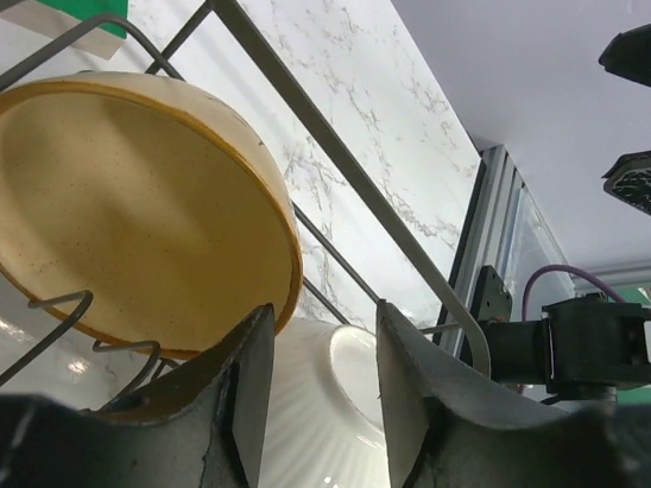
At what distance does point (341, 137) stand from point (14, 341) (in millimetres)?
270

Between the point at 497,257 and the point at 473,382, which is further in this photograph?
the point at 497,257

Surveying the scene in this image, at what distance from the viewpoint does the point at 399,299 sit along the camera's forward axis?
403 millimetres

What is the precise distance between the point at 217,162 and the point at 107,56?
0.453ft

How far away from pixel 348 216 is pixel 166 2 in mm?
190

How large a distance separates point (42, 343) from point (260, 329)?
0.130 metres

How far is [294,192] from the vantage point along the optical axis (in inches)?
12.99

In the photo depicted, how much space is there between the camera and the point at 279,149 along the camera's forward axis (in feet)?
1.076

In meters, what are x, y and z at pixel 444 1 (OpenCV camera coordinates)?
(0.137, -0.279, 0.536)

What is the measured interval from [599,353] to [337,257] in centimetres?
23.3

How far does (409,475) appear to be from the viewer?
0.083 m

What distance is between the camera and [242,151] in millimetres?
129

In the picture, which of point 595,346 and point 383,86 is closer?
point 595,346

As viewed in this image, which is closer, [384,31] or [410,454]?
[410,454]

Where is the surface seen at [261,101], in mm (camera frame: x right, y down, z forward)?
(-44, -98, 324)

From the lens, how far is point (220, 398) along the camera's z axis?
0.256 feet

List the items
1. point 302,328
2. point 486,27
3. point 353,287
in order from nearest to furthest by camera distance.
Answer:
point 302,328, point 353,287, point 486,27

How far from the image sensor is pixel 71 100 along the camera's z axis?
14.4cm

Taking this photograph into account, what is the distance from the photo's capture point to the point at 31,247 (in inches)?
6.68

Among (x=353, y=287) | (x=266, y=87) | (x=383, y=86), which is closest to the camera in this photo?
(x=266, y=87)

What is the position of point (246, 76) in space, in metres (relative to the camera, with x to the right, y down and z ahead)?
(-0.054, -0.113, 0.318)

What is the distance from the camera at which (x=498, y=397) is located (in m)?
0.074

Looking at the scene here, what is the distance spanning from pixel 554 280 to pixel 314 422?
629 millimetres
